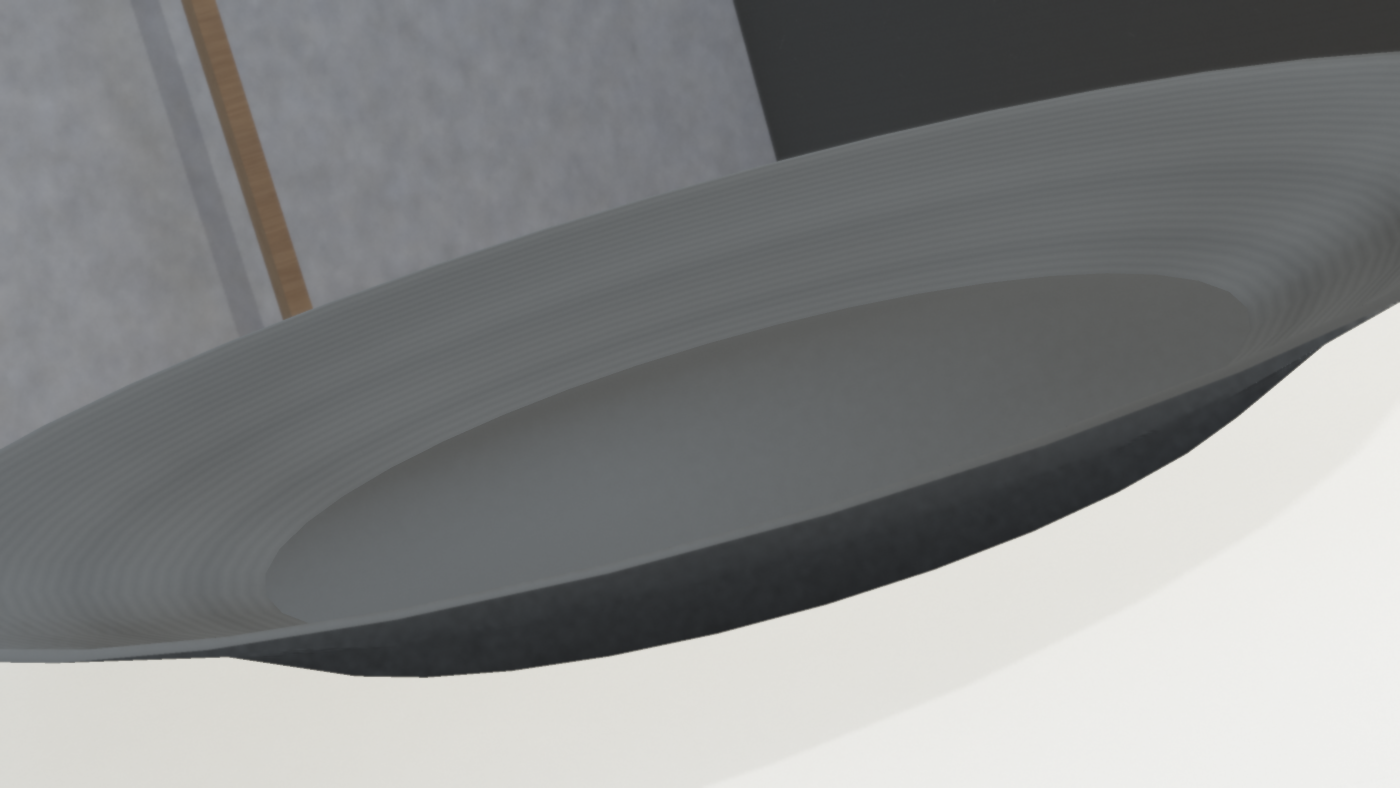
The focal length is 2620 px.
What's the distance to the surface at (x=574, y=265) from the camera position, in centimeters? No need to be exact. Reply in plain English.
That's 42 cm.
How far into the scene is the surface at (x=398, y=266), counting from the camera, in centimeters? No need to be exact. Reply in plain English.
399 cm.
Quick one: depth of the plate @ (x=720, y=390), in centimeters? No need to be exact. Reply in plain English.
Somewhere near 36 cm.
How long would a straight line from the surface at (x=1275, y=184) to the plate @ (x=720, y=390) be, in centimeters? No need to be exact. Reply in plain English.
Close to 8 cm.
